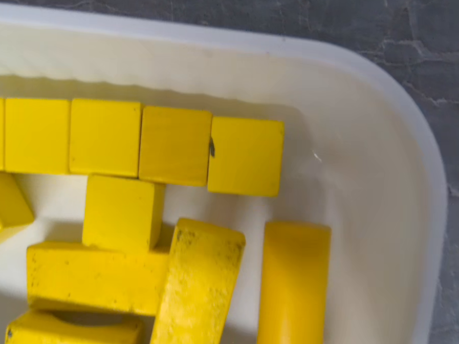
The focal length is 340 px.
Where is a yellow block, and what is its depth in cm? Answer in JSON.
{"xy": [209, 248], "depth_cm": 15.2}
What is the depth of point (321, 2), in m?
0.171
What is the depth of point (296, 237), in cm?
15.1
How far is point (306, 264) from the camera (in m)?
0.152
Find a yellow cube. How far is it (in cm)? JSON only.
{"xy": [246, 150], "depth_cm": 14.8}
